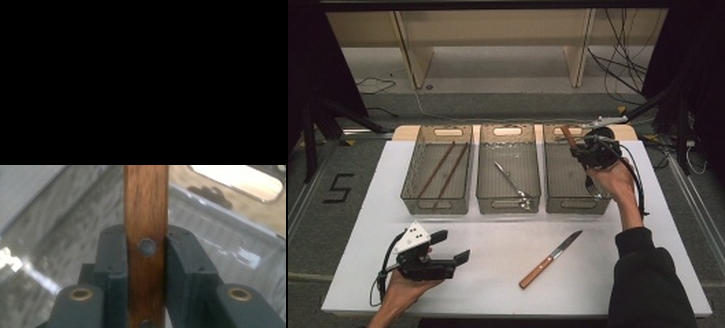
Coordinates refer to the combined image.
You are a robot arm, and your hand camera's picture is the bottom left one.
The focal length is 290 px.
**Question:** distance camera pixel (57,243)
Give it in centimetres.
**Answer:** 18.1

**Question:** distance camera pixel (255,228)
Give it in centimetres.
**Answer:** 28.1

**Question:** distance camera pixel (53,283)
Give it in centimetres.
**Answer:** 21.2

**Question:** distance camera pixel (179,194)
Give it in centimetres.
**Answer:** 29.2

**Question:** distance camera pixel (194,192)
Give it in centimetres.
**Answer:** 29.0

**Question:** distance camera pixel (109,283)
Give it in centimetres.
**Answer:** 6.6

